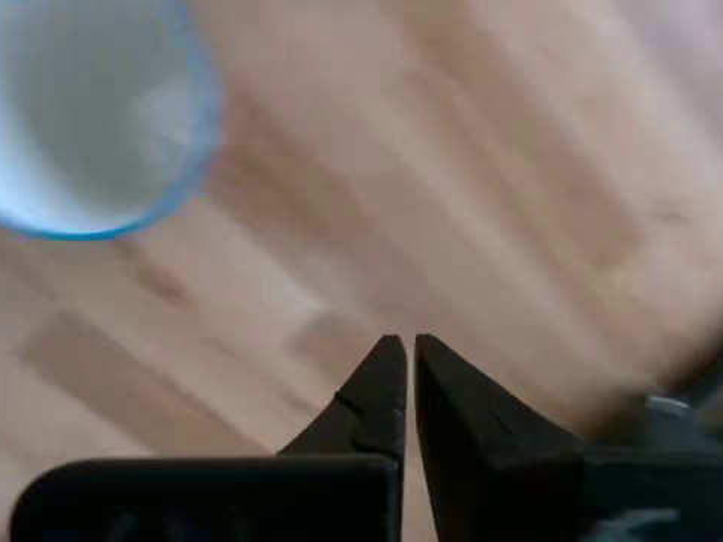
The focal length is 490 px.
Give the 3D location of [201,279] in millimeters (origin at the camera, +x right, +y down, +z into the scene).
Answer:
(-86, 4, 264)

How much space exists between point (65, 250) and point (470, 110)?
225 millimetres

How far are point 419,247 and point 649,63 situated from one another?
0.16 metres

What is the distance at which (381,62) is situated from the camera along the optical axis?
25.2 centimetres

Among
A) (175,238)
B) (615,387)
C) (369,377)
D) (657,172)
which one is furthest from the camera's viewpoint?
(615,387)

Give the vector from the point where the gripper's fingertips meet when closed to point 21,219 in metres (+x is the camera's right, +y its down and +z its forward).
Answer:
(-0.116, -0.035, 0.041)

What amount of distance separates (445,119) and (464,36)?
0.04 meters

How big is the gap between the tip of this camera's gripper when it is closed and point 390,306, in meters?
0.17

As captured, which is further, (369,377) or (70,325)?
(70,325)

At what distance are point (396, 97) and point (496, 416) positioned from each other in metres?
0.22

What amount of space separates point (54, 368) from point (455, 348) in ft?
0.73

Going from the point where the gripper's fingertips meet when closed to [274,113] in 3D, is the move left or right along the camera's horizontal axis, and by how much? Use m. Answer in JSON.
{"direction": "left", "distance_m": 0.055}

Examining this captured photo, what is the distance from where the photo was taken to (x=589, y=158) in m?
0.28

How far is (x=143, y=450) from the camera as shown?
0.28 m

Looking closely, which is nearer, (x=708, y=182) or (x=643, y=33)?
(x=643, y=33)

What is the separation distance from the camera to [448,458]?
0.250 feet

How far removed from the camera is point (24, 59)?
0.578ft

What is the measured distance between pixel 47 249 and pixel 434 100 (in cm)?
21.5

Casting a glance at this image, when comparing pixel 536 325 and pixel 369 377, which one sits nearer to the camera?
pixel 369 377

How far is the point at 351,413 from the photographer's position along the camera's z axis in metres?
0.07

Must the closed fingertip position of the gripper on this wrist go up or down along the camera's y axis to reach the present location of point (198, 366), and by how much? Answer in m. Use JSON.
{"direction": "down", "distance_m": 0.035}

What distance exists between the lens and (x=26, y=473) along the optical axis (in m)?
0.28

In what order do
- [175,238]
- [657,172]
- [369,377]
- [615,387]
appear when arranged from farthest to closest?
1. [615,387]
2. [657,172]
3. [175,238]
4. [369,377]

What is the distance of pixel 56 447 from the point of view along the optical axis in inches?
10.80

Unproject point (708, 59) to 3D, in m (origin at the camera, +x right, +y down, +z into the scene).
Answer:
(0.197, -0.120, 0.273)

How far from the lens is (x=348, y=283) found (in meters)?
0.28

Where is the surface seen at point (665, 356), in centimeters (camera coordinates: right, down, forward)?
(19.6, 5.5, 31.2)
